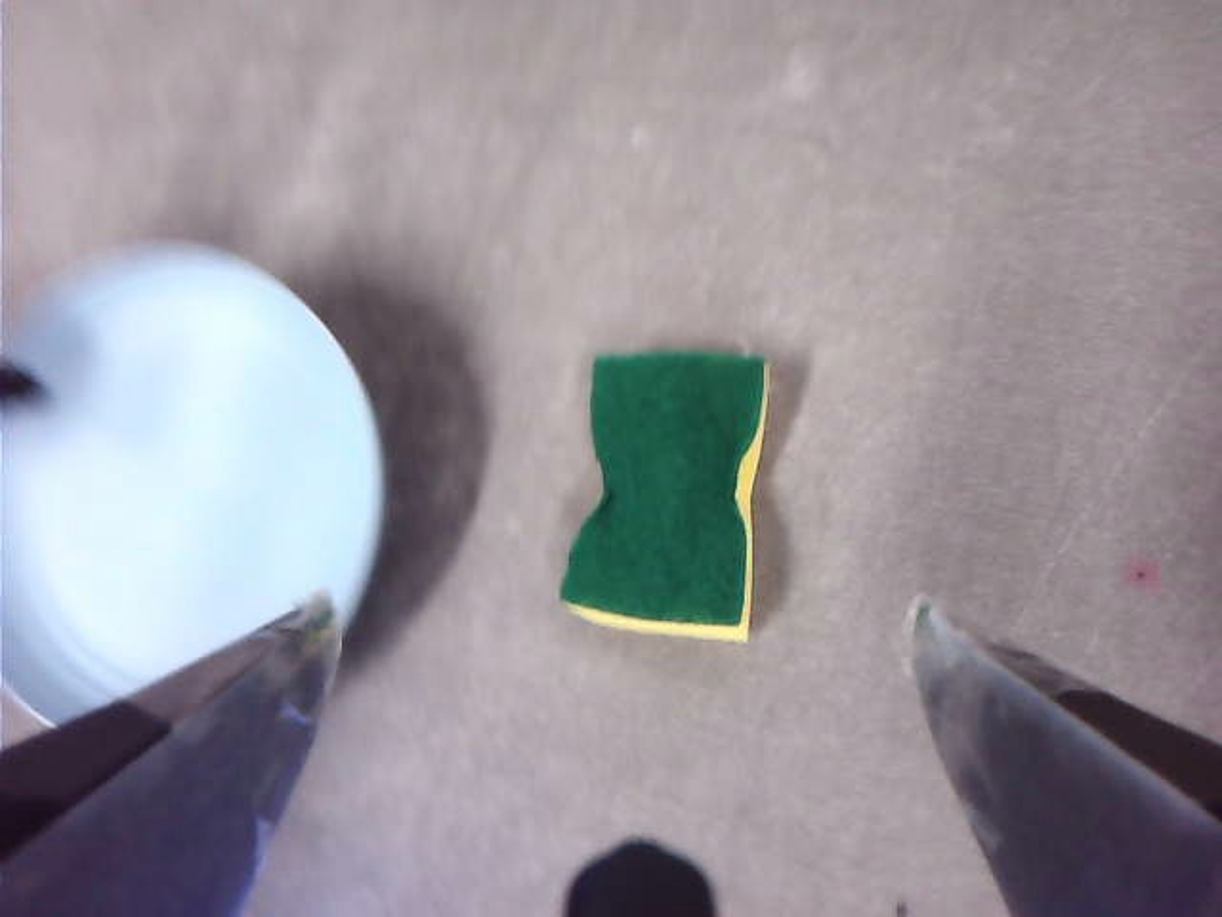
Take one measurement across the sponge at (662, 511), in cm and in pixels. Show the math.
Real span ≈ 10.1 cm
Edges: (653, 632), (676, 352)
Span in the image = √((676 − 653)² + (632 − 352)²) = 281 px
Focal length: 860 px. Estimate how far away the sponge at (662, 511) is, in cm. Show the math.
Distance from the camera = focal length × real span ÷ span in the image = 860 × 10.1 ÷ 281 = 30.9 cm
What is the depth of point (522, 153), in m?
0.407
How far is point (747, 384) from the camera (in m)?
0.306
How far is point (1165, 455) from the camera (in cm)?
28.6
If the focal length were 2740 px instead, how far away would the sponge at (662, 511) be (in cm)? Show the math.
Distance from the camera = focal length × real span ÷ span in the image = 2740 × 10.1 ÷ 281 = 98.5 cm
